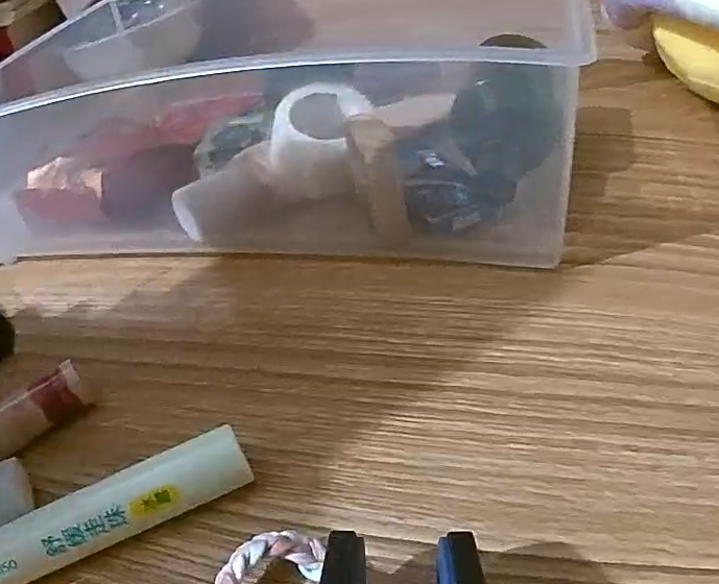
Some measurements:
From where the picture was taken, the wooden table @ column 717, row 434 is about six inches away.
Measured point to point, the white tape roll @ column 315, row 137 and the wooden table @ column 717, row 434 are five inches apart.
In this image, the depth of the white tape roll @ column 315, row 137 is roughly seven inches.
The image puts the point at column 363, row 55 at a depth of seven inches.
